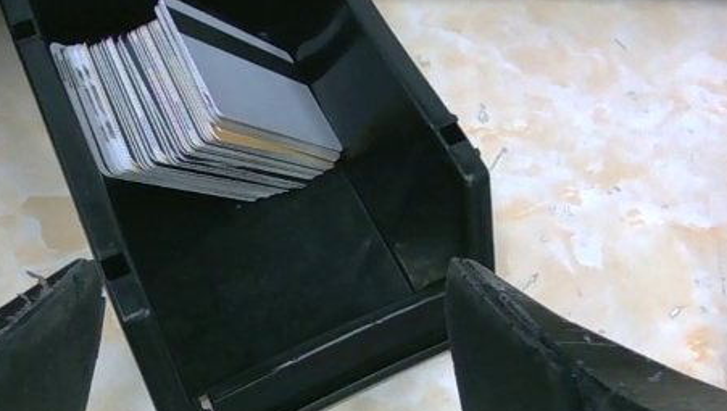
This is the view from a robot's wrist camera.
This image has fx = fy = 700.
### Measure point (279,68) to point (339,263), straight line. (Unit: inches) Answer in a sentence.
The actual distance between point (279,68) and point (339,263) is close to 3.3in.

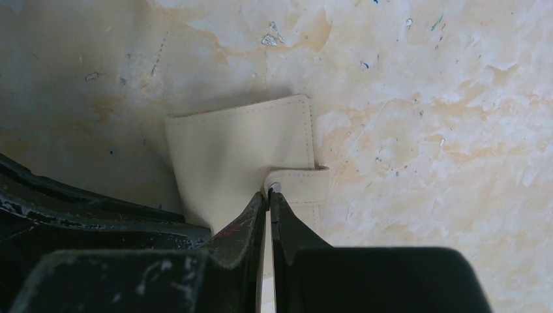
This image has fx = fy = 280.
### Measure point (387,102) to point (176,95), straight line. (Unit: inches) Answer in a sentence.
The actual distance between point (387,102) and point (176,95) is close to 4.9in.

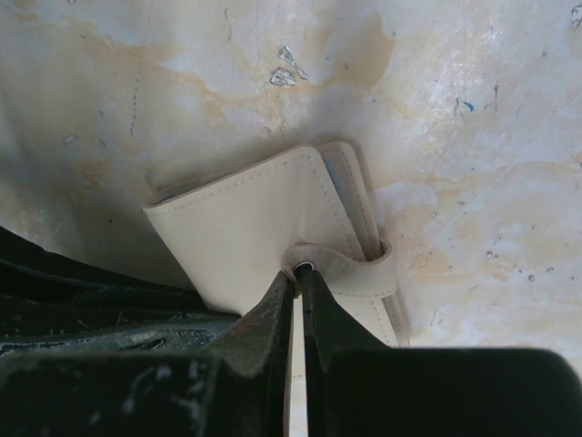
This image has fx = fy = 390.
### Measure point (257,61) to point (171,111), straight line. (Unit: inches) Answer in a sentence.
The actual distance between point (257,61) and point (171,111) is close to 1.4in.

